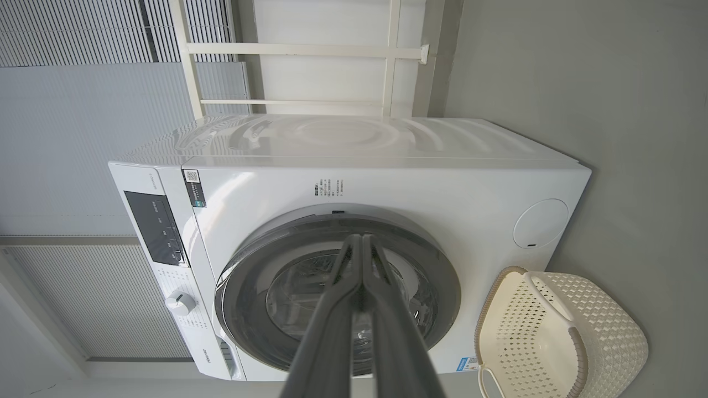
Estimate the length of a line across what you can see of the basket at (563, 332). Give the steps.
Real size ~ 29.0 cm
Opposite edges: (476, 332), (641, 332)
Size in pixels = 641 - 476 = 165 px
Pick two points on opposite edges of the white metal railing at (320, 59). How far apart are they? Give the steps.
Real size ~ 84.3 cm
Opposite edges: (181, 59), (427, 59)
Size in pixels = 427 - 181 = 246 px
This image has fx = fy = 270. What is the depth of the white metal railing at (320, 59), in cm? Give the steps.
Distance from the camera = focal length * real size / size in pixels = 270 * 84.3 / 246 = 92.5 cm
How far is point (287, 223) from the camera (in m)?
0.420
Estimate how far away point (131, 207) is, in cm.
44.0
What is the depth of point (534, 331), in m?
0.568
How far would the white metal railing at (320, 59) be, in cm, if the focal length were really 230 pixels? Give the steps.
Distance from the camera = focal length * real size / size in pixels = 230 * 84.3 / 246 = 78.8 cm
